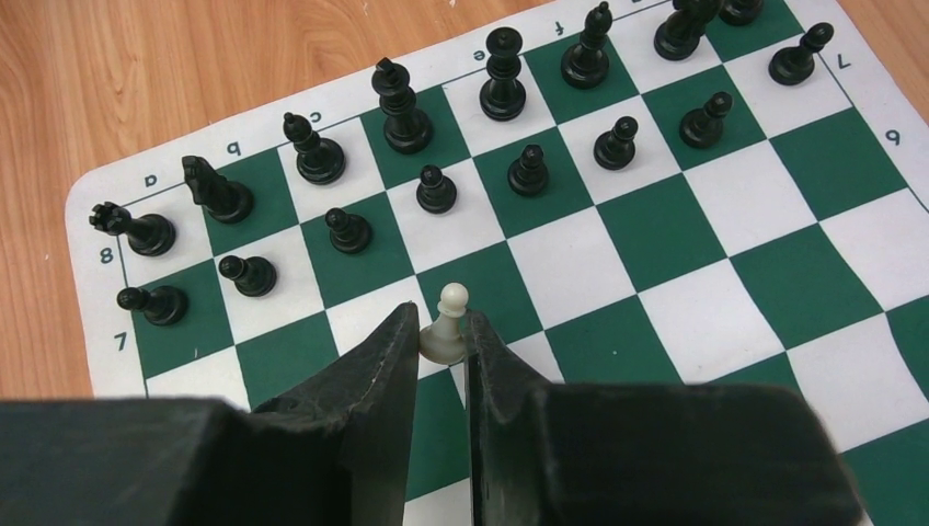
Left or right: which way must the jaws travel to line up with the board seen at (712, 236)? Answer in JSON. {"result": "right"}
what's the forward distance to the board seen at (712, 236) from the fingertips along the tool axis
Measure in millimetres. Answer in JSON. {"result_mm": 38}
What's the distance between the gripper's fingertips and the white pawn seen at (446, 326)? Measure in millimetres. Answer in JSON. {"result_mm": 11}
